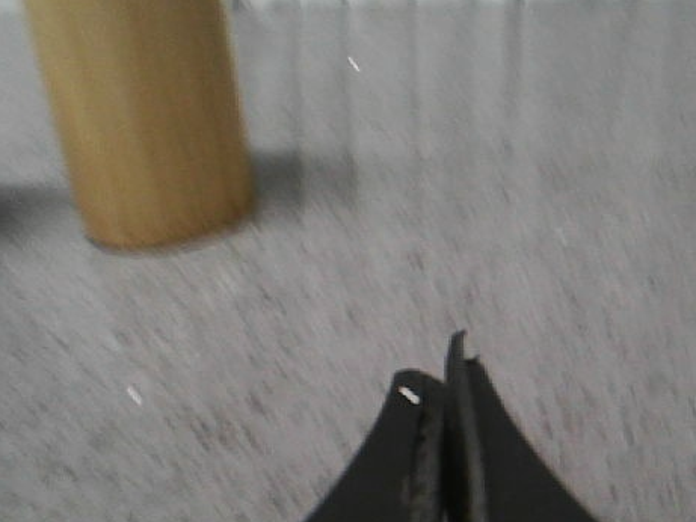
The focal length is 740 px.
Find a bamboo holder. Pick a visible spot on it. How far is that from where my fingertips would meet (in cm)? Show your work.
Where the fingertips would meet: at (446, 424), depth ≈ 11.7 cm
Bamboo holder: at (138, 88), depth ≈ 28.7 cm
Forward = object depth - fingertip depth = 28.7 - 11.7 = 17.0 cm
Right of the fingertips ≈ -11.4 cm
Down from the fingertips ≈ -8.3 cm
Distance = sqrt(forward^2 + right^2 + down^2) = sqrt(17.0^2 + (-11.4)^2 + (-8.3)^2) = 22.1 cm
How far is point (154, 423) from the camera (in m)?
0.241
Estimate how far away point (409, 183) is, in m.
0.385
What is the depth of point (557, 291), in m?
0.294
